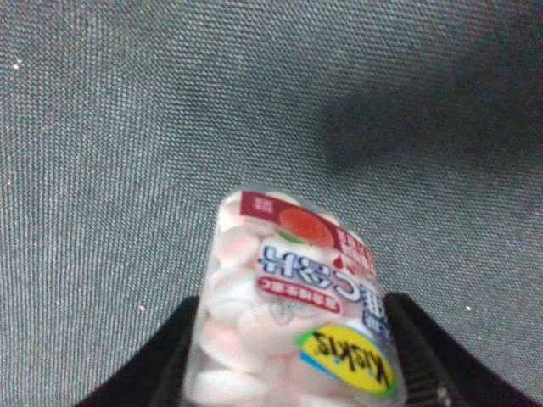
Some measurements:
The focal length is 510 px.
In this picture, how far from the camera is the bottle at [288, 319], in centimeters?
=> 8.9
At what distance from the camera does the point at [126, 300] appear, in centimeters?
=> 24.0
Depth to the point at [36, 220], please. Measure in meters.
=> 0.220
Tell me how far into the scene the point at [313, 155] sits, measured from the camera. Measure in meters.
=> 0.201
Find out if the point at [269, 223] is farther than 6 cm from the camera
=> Yes
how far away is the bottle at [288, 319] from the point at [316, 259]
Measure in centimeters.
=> 1.7
